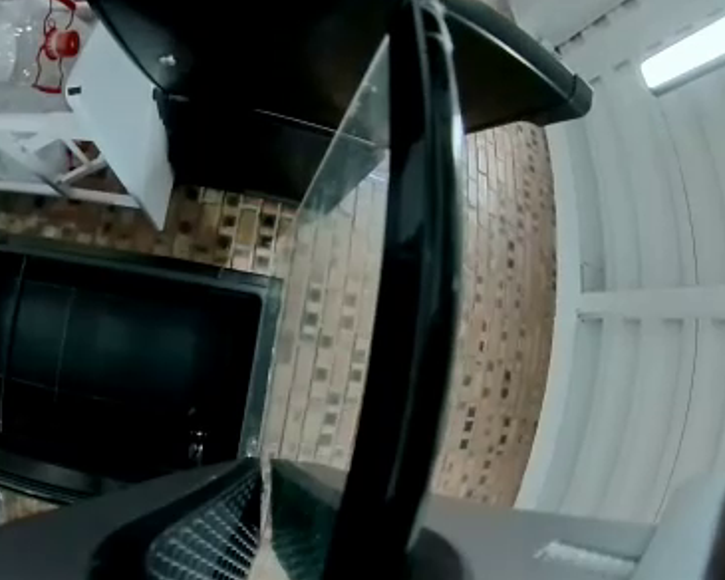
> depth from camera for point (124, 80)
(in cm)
29.4 cm
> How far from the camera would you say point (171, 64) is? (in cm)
28.4 cm
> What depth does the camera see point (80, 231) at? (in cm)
60.0 cm
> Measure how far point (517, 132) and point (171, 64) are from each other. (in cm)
168.9 cm
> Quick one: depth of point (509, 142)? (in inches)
57.0 in
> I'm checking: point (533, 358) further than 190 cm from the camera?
no
